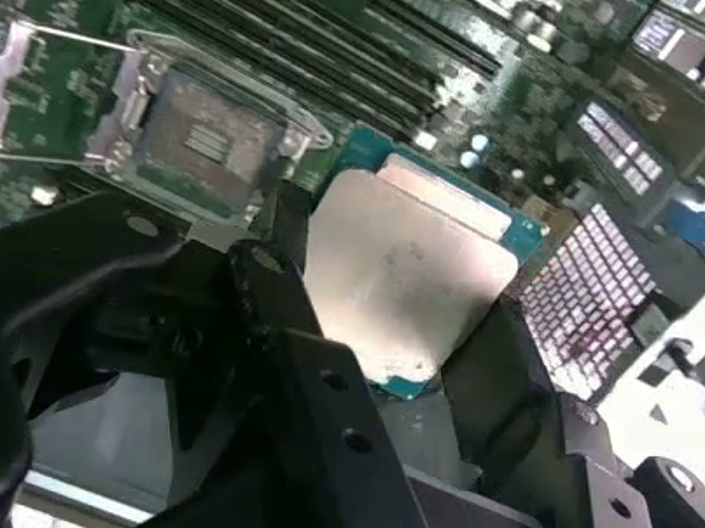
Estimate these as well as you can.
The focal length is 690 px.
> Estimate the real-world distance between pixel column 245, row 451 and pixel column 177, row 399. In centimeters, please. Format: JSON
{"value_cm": 2.4}
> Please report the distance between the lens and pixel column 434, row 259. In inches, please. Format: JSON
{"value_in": 5.5}
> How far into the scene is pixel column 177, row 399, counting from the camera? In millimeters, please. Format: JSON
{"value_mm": 105}
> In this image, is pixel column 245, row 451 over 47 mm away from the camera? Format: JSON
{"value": true}
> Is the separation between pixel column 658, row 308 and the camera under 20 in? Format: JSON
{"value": true}
